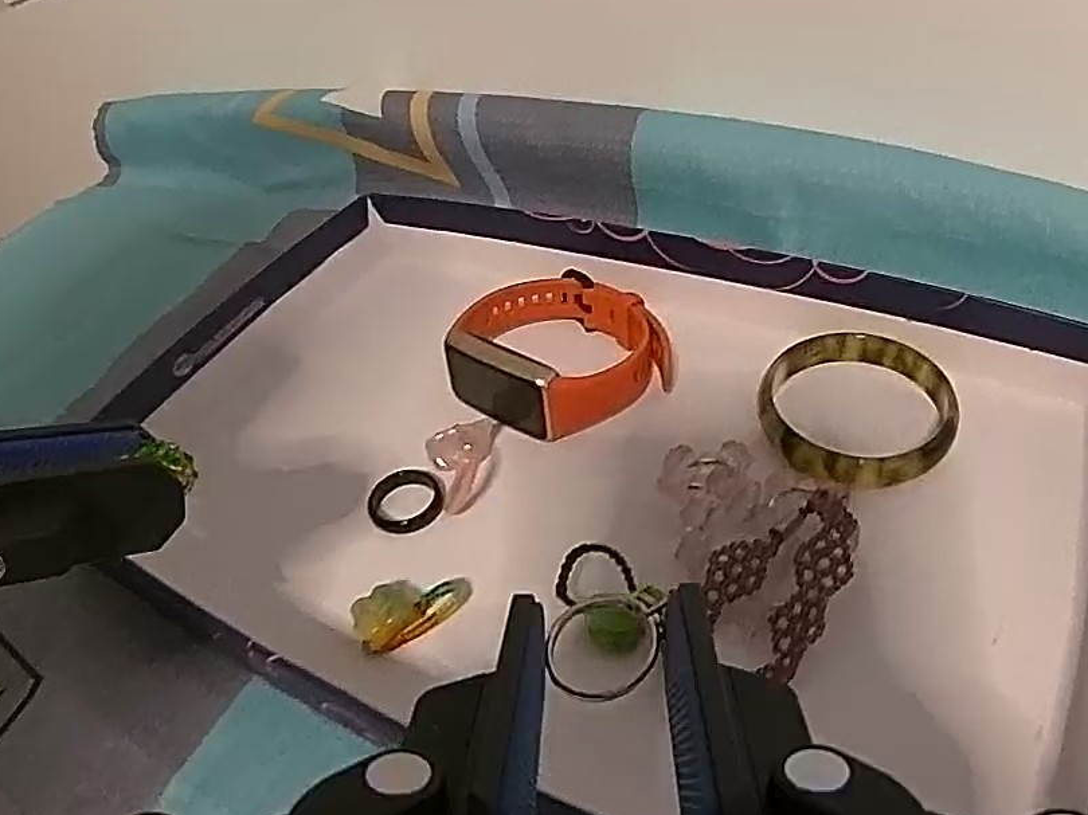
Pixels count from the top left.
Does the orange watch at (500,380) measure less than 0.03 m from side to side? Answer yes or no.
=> no
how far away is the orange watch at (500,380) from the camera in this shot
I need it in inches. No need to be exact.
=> around 10 in
